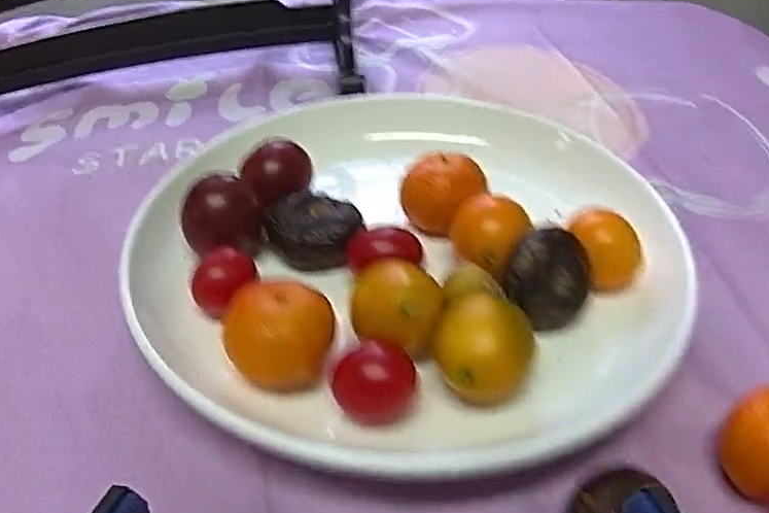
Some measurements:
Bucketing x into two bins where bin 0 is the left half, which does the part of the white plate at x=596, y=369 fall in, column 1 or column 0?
column 1

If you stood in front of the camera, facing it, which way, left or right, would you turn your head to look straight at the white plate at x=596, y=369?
left

